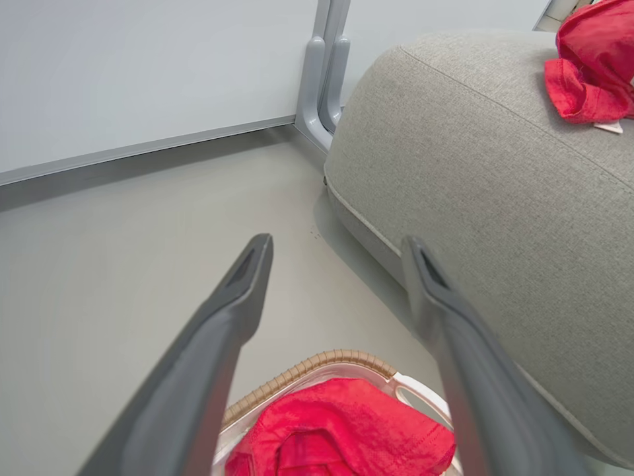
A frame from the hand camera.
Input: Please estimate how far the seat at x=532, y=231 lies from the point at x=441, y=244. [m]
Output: That's roughly 0.091 m.
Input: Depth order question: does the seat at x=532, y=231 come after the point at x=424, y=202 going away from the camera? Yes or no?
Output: No.
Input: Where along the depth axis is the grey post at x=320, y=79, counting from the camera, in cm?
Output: Its depth is about 61.6 cm.
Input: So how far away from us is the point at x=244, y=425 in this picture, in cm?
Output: Around 25.0 cm.
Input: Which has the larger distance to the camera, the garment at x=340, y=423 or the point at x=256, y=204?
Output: I'd go with the point at x=256, y=204.
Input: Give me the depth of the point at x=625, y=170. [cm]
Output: I'd say 25.6 cm.
